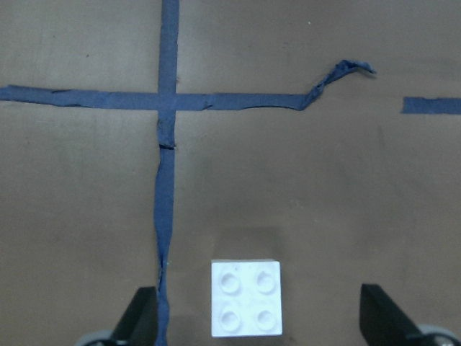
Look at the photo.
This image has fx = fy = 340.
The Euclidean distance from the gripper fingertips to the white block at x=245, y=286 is 11 millimeters.
